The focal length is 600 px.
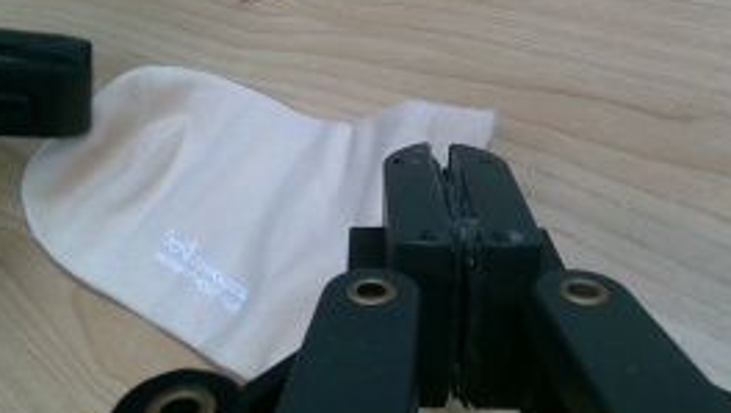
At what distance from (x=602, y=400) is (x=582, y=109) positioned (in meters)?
0.139

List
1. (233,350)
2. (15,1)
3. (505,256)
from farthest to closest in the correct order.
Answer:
(15,1), (233,350), (505,256)

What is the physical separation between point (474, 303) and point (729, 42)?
150 mm

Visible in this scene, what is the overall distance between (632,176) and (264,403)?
0.432 feet

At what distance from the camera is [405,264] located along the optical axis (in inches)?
3.07

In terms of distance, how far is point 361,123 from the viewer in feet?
0.651

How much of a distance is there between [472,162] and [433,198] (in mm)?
17

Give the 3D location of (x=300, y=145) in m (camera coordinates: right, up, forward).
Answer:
(-0.021, 0.020, 0.201)

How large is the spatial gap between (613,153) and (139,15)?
218mm

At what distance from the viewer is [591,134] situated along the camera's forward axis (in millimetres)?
172

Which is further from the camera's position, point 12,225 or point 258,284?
point 12,225

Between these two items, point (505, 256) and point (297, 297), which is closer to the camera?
point (505, 256)

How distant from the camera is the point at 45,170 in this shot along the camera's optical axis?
0.716ft

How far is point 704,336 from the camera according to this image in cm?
13.6

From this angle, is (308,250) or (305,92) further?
(305,92)

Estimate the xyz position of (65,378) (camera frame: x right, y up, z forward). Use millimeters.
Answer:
(-87, -50, 183)

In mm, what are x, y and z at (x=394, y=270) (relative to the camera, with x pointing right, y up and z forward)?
(4, -8, 79)

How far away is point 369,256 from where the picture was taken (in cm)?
8.6

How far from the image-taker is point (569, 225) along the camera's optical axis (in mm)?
160

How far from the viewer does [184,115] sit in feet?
0.725

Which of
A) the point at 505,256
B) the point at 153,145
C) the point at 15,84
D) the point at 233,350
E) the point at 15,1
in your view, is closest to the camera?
the point at 505,256

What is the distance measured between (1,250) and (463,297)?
197mm

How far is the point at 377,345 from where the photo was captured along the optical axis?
63mm
